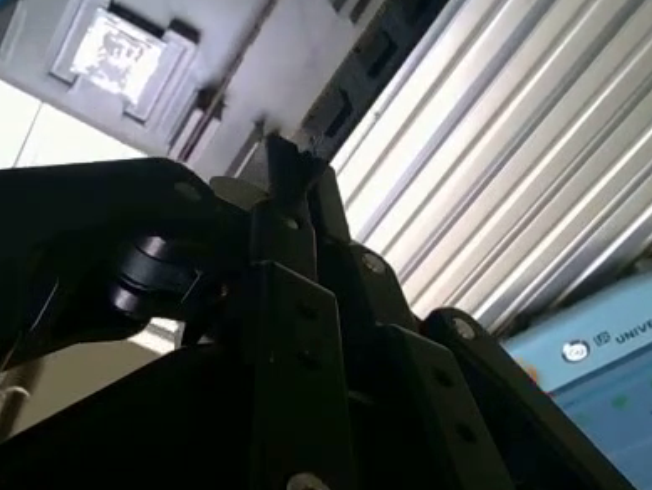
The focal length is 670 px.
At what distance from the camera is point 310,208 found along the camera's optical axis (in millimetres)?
135

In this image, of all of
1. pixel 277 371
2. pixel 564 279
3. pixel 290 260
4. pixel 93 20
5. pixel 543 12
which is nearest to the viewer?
pixel 277 371

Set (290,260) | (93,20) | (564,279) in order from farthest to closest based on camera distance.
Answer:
(564,279)
(93,20)
(290,260)

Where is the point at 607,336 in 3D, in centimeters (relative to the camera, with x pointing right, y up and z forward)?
(17.1, -5.5, 42.3)

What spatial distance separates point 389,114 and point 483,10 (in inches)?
2.83

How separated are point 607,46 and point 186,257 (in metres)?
0.32

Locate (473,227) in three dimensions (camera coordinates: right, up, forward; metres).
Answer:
(0.089, 0.011, 0.412)

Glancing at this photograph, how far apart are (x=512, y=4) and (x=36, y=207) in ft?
1.01

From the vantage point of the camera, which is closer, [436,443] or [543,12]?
[436,443]

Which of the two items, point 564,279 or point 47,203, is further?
point 564,279

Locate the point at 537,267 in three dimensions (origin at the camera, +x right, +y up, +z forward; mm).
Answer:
(132, -14, 432)

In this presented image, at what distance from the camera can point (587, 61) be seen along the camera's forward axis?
0.36 metres

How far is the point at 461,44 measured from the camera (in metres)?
0.35

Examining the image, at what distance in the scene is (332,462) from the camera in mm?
70

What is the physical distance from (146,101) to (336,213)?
0.23m

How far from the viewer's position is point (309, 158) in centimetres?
14.7

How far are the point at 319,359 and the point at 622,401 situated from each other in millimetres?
430

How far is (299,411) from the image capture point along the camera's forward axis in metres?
0.07

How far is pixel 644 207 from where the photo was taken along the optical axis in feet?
1.36

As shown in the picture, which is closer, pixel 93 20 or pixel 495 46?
pixel 93 20

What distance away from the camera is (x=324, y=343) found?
8.9 centimetres

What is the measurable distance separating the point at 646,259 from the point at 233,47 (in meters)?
0.29

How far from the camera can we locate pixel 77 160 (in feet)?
1.24
